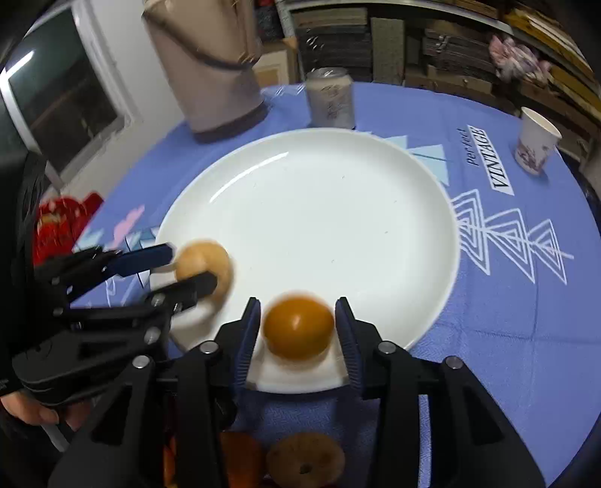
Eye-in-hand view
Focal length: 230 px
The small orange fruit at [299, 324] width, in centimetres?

4 centimetres

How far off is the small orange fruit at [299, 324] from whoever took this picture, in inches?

4 inches

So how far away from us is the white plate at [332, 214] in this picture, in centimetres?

20 centimetres

